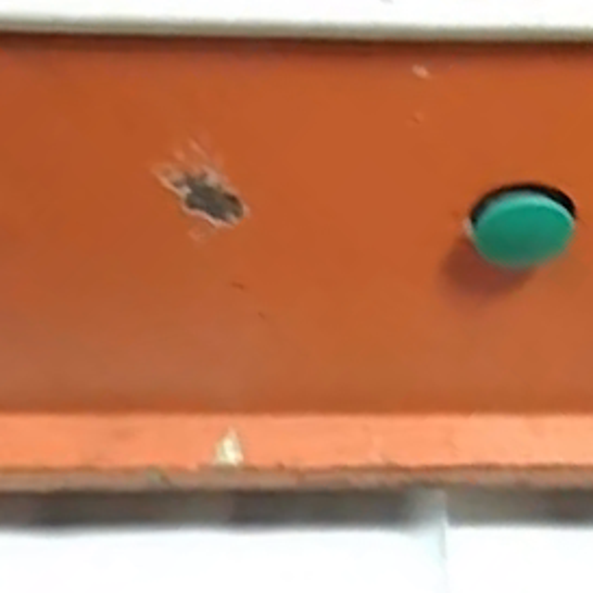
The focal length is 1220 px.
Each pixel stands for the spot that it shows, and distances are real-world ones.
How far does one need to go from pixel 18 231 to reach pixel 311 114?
5.42 inches

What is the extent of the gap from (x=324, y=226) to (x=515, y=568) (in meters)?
0.26

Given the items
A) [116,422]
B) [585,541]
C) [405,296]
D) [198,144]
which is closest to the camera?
[198,144]

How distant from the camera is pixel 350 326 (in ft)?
1.79

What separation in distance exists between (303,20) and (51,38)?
87 millimetres

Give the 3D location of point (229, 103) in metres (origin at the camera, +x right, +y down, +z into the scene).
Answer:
(-0.024, -0.070, 0.441)

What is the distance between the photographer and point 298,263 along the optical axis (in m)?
0.52

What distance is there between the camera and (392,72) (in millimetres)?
429

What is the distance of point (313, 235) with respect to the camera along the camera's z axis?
1.643 ft

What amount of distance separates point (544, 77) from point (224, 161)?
0.12 metres

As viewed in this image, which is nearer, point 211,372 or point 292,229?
point 292,229

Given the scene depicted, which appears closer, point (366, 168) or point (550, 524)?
point (366, 168)

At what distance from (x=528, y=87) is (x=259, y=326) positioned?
177 mm

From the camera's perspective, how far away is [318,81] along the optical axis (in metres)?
0.43

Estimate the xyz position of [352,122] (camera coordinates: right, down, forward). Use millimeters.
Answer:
(21, -64, 448)

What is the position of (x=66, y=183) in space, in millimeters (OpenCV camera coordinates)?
(-90, -44, 480)

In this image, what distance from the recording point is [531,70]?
1.410ft

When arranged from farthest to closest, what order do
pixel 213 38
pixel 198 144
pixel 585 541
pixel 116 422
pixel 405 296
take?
pixel 585 541, pixel 116 422, pixel 405 296, pixel 198 144, pixel 213 38

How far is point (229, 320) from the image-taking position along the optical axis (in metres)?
0.55

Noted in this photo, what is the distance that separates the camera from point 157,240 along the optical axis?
0.50 meters

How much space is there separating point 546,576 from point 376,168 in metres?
0.30

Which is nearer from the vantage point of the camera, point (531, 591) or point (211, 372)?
point (211, 372)

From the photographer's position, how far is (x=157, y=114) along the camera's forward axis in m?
0.45
